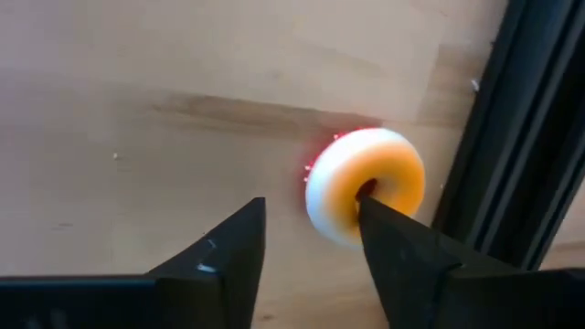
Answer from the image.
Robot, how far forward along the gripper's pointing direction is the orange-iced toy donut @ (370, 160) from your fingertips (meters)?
0.008 m from the fingertips.
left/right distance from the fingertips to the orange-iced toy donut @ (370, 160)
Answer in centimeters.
About 1.9 cm right, I think.
